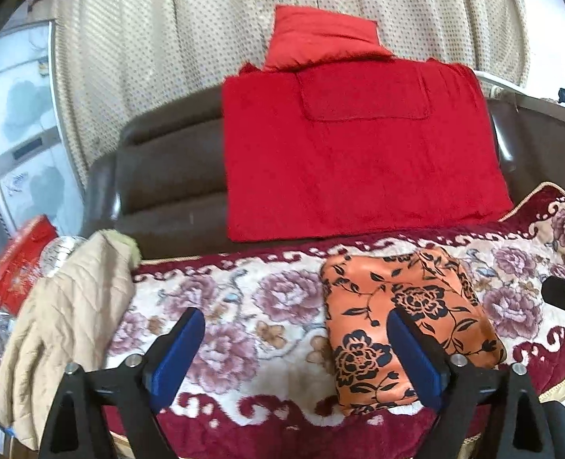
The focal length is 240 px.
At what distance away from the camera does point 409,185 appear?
1.879 feet

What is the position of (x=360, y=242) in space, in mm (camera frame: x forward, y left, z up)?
(530, -176, -29)

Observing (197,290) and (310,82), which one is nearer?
(197,290)

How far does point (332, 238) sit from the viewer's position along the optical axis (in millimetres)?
601

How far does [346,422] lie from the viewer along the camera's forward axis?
0.22m

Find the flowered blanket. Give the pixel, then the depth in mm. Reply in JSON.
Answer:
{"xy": [230, 311], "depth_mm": 422}

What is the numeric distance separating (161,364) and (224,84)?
80.5 cm

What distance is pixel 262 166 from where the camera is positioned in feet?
2.09

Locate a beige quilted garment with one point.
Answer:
[63,319]

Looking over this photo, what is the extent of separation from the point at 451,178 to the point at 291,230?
0.48 metres

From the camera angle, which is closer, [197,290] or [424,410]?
[424,410]

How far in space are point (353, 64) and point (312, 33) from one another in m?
0.20

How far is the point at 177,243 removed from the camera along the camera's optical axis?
25.76 inches

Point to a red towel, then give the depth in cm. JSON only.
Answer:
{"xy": [354, 148], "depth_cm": 60.8}

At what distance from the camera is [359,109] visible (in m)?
0.60

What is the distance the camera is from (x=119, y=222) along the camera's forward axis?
723mm

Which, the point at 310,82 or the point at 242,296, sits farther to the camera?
the point at 310,82

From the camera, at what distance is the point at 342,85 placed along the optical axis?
0.61m

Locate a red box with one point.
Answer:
(21, 258)

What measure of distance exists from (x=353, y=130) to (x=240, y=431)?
2.294 feet

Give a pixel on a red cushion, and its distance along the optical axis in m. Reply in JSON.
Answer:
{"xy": [322, 37], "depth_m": 0.625}

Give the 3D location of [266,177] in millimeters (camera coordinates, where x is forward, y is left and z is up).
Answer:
(634, 42, 138)
